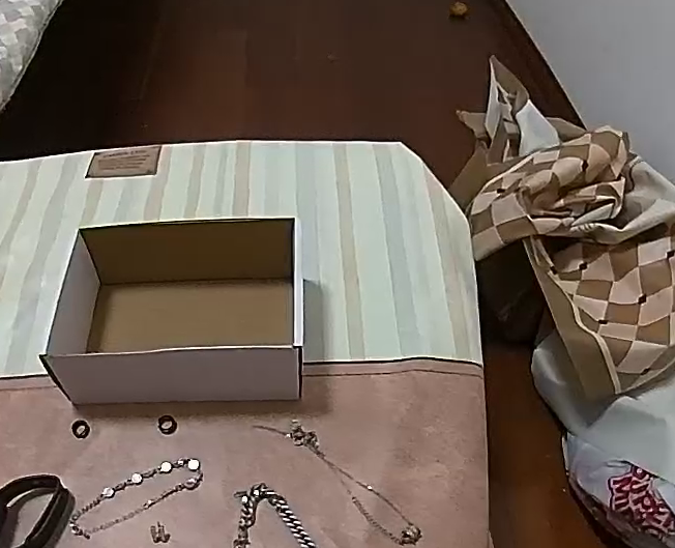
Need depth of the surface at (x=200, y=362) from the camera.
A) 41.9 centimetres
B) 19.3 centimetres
A)
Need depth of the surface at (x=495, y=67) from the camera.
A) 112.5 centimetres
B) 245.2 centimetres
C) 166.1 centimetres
A)
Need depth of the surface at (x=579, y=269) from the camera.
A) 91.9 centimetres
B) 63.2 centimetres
A)
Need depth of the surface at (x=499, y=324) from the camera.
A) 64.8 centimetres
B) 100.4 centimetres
B)
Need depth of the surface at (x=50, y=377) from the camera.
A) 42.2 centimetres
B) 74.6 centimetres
A)
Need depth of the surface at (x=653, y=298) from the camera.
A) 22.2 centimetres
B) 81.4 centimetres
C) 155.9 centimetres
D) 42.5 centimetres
B)
